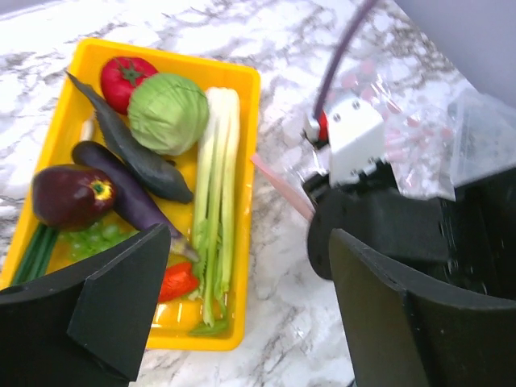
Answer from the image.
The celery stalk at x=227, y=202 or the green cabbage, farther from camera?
Looks like the celery stalk.
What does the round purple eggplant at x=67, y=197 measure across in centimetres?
Maybe 7.8 cm.
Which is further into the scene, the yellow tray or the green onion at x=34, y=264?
Looks like the yellow tray.
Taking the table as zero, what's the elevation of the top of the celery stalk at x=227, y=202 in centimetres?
Its top is 4.5 cm up.
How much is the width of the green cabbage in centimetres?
I'd put it at 9.0 cm.
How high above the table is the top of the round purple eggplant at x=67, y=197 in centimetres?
It reaches 11.1 cm.
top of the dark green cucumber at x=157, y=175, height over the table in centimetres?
Its top is 5.7 cm up.
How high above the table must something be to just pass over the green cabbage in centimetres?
Its top is 11.5 cm up.
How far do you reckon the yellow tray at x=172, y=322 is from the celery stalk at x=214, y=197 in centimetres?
I get 16.0 cm.
